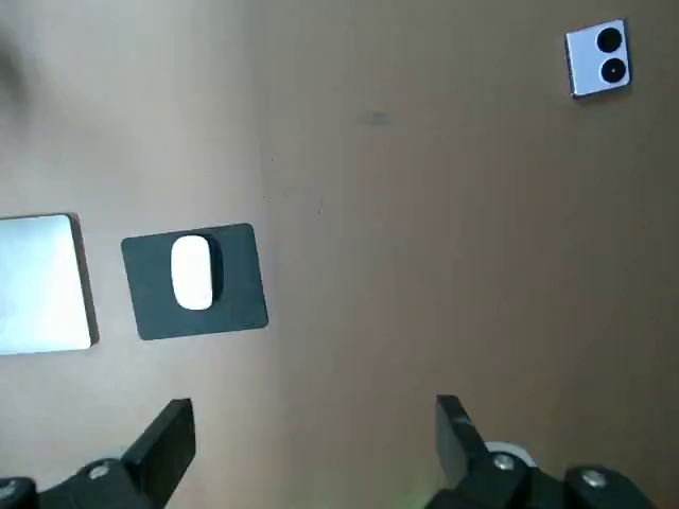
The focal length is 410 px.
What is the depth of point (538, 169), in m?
0.584
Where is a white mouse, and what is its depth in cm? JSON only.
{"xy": [192, 267], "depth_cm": 60.7}
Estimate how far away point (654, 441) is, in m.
0.637
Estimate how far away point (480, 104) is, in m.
0.575
